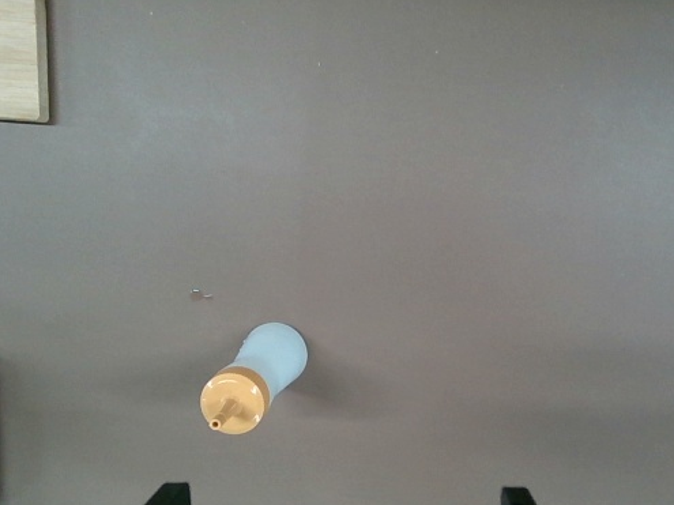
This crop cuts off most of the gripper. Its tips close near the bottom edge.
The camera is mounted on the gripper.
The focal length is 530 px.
how far do the fingers have to go forward to get to the bottle seen at [237, 395]
I need it in inches. Answer in a sentence.
Along the tool axis, the bottle seen at [237, 395] sits beyond the tool tip by 10.3 in.
lateral delta fingertips to the bottle seen at [237, 395]
I need it in inches. Answer in a sentence.
Measured sideways from the fingers, the position of the bottle seen at [237, 395] is 4.2 in to the left.
